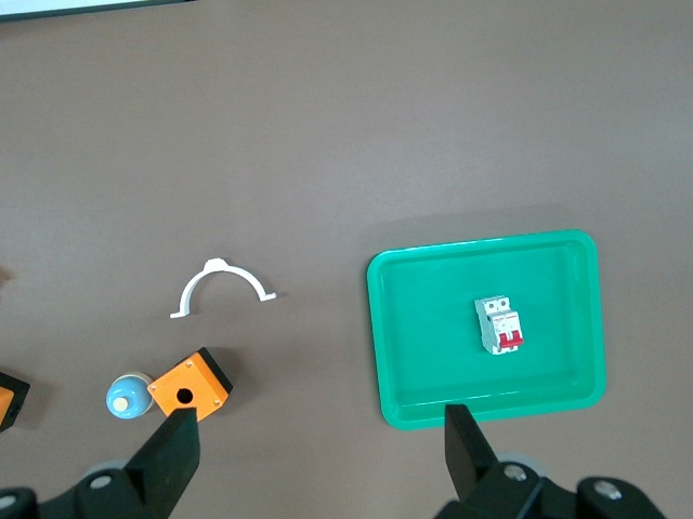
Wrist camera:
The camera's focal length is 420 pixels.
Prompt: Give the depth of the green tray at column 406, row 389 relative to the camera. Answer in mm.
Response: The depth is 630 mm.

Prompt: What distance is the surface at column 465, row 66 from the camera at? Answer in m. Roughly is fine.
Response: Looks like 0.60 m.

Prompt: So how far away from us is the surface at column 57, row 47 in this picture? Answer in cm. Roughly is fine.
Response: It's about 58 cm away.

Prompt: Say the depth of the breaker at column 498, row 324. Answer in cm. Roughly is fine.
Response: Estimated at 56 cm.

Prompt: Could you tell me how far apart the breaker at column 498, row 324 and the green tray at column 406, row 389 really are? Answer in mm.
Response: Estimated: 172 mm.

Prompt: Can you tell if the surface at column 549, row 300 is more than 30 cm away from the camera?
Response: yes

